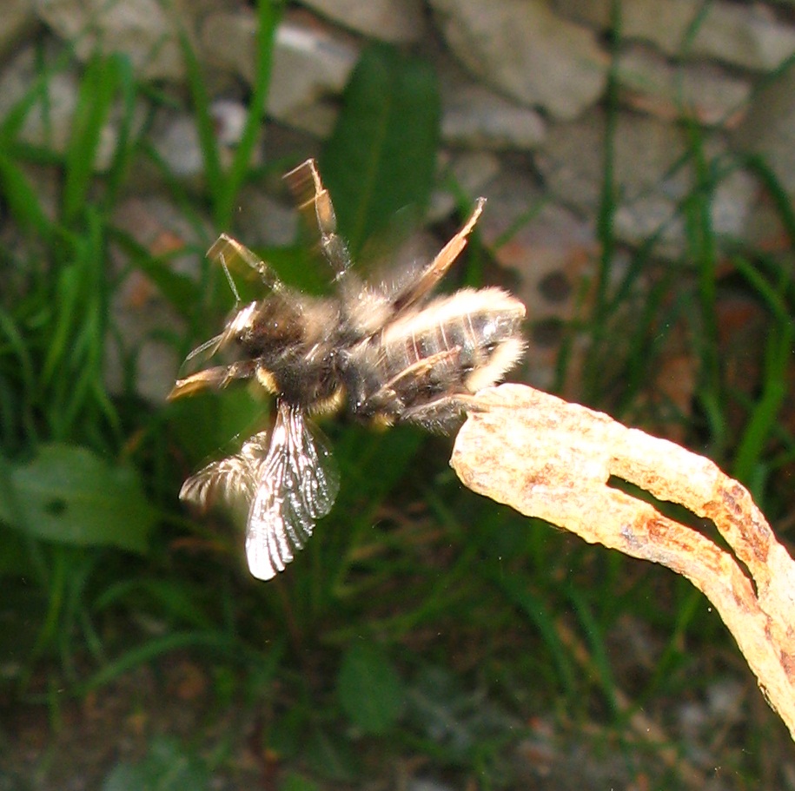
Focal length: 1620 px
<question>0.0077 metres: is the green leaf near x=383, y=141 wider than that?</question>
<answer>Yep.</answer>
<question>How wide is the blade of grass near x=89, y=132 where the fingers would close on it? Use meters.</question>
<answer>Approximately 0.005 metres.</answer>
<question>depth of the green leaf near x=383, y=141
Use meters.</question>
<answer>About 0.273 metres from the camera.</answer>
